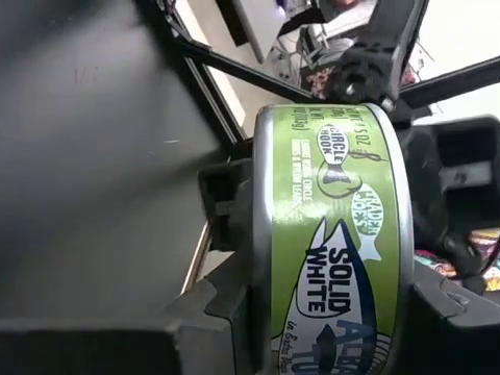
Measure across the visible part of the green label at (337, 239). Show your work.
Actual size ≈ 2.8 cm
Endpoints: (272, 239), (398, 239)
Size in pixels = 398 - 272 = 126 px
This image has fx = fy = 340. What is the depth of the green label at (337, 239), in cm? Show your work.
Depth = focal length * actual size / size in pixels = 340 * 2.8 / 126 = 7.6 cm
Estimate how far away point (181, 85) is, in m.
0.554
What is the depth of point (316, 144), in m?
0.084
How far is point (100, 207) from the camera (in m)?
0.343
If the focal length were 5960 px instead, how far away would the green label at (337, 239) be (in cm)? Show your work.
Depth = focal length * actual size / size in pixels = 5960 * 2.8 / 126 = 132.4 cm
